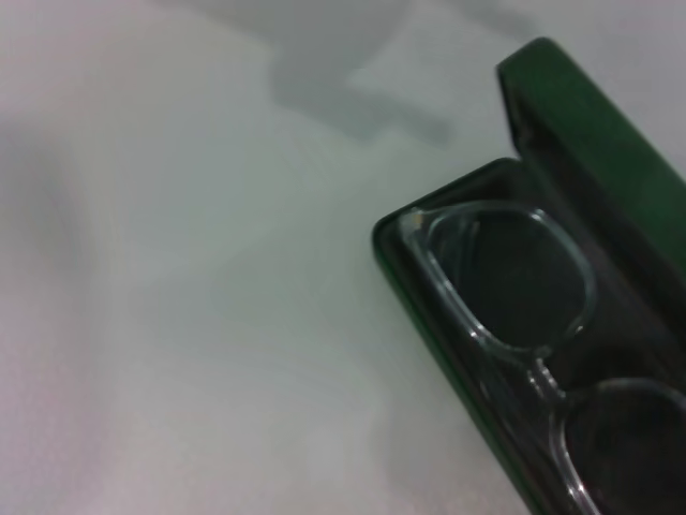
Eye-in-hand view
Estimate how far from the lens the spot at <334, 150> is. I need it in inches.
Somewhere near 10.8 in.
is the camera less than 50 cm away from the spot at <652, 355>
Yep.
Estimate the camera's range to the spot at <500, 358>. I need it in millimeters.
212 mm, roughly.
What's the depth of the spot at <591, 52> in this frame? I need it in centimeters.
I'd say 28.2 cm.
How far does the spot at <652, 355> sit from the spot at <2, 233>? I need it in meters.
0.254 m
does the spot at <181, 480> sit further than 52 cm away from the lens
Nope.
